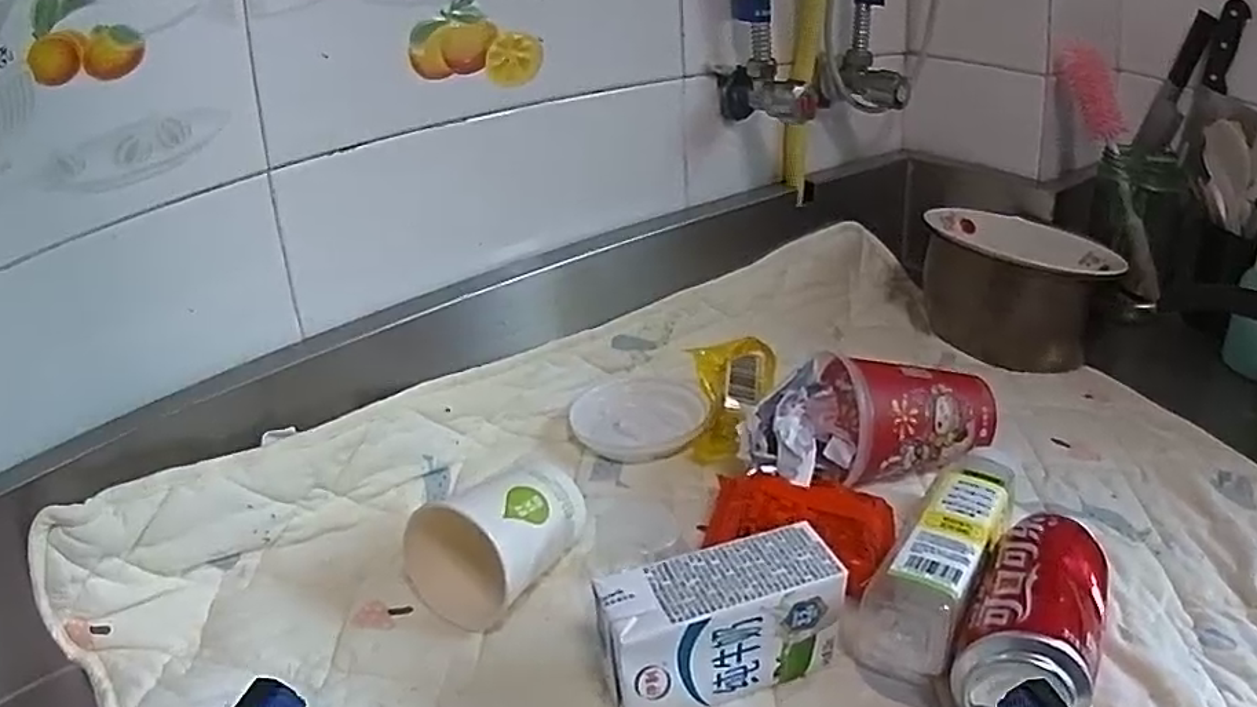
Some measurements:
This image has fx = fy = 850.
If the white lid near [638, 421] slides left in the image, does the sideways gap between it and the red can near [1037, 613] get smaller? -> no
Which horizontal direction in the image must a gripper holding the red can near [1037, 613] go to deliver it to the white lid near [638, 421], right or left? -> left
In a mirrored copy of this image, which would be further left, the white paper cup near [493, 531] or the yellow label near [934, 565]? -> the yellow label
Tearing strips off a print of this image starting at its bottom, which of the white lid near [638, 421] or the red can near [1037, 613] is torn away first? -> the red can
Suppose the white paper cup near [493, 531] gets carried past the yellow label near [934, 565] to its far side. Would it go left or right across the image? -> right
